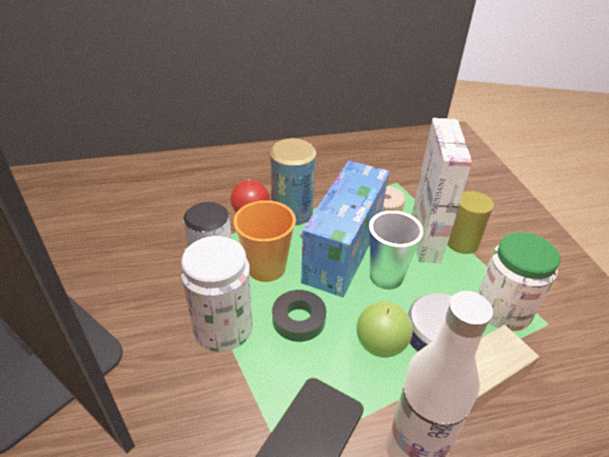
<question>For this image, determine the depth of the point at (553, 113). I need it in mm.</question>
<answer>2552 mm from the camera.</answer>
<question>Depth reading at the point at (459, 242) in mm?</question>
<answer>About 719 mm from the camera.</answer>
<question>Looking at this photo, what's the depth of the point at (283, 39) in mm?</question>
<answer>Depth: 915 mm.</answer>
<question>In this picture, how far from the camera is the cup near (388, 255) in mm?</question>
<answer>I'd say 622 mm.</answer>
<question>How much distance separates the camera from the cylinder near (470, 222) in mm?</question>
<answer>Estimated at 690 mm.</answer>
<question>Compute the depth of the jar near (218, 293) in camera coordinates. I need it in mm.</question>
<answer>Depth: 519 mm.</answer>
